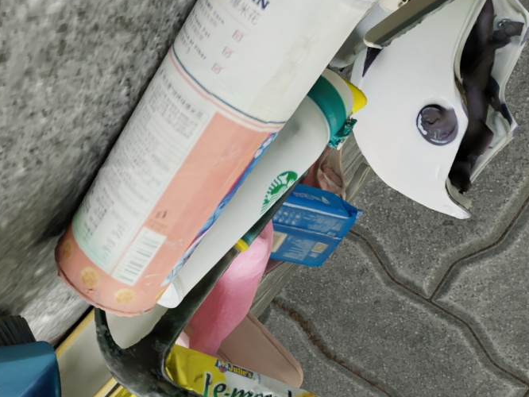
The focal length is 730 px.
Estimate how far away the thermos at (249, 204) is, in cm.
54.4
